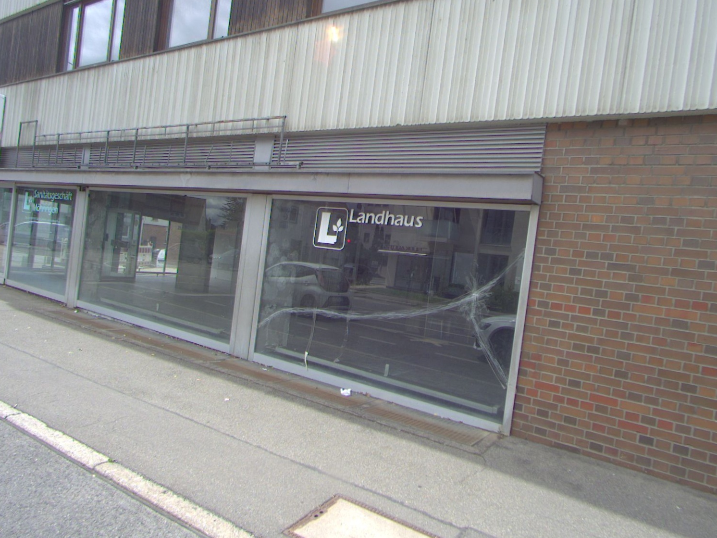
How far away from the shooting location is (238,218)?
14.1m

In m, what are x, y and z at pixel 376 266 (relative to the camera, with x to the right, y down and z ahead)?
(0.72, -0.10, 19.16)

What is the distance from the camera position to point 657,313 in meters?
3.99

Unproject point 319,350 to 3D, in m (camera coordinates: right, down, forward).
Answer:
(-0.62, 1.24, 7.50)

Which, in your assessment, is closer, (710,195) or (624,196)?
(710,195)

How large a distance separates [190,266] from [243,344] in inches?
337

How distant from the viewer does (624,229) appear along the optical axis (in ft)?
13.7

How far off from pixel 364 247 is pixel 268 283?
41.8ft

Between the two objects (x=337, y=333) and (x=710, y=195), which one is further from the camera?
(x=337, y=333)

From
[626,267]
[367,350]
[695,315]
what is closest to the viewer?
[695,315]

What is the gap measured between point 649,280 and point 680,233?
44 cm

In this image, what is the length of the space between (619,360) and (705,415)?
0.73 meters

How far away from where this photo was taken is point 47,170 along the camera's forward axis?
33.9ft

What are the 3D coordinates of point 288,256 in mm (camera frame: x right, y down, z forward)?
(-1033, -166, 7021)

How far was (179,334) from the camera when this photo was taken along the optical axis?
24.7ft

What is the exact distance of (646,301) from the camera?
404 centimetres

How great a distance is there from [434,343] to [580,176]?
19.8 ft

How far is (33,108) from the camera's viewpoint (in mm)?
10604

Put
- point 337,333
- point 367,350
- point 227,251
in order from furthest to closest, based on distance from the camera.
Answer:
point 227,251, point 337,333, point 367,350

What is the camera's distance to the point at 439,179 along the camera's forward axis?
4.82 meters

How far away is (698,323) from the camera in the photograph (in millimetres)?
3802

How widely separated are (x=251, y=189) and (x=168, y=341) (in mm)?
2796
